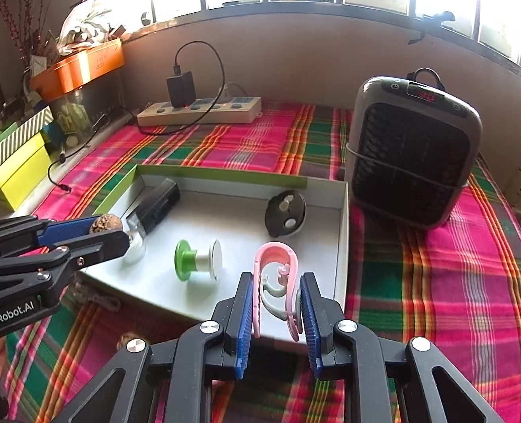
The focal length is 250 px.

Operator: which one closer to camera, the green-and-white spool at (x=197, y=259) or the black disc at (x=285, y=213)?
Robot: the green-and-white spool
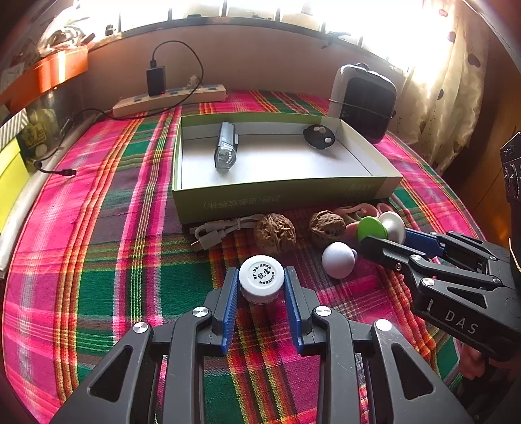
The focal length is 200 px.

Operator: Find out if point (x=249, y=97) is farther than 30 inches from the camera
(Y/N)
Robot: N
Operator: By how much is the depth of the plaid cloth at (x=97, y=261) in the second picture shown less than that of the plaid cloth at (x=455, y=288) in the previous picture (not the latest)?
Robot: 1.5 inches
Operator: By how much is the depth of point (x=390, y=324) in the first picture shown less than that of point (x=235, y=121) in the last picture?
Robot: 3.4 inches
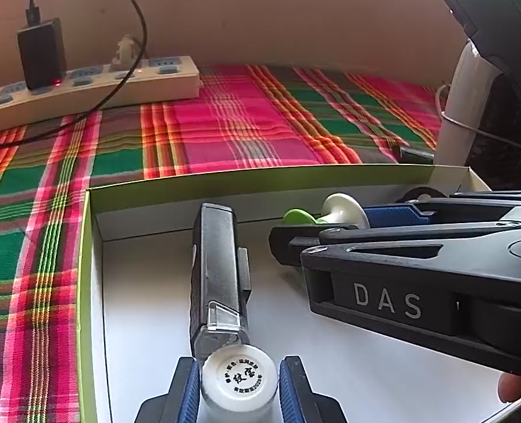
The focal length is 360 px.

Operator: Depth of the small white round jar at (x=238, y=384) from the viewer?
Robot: 4.1 inches
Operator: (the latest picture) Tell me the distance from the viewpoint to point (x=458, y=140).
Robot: 9.0 inches
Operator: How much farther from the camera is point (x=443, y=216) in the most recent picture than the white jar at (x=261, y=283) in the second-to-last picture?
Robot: 1.4 inches
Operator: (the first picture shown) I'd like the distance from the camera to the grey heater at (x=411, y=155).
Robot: 6.5 inches
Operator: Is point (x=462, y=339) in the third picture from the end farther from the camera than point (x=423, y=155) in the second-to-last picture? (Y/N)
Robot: N
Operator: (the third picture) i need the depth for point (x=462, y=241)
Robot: 3.1 inches
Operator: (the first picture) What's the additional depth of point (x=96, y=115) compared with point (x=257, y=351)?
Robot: 12.6 inches
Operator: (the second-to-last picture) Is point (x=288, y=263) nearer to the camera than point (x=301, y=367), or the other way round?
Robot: point (x=301, y=367)
